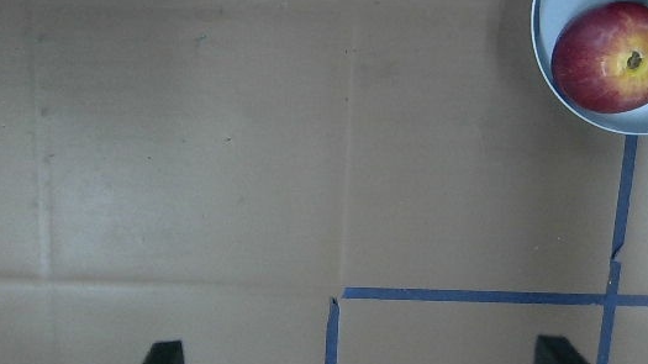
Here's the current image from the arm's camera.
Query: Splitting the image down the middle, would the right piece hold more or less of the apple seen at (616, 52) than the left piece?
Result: More.
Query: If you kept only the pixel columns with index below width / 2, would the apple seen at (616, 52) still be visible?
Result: No.
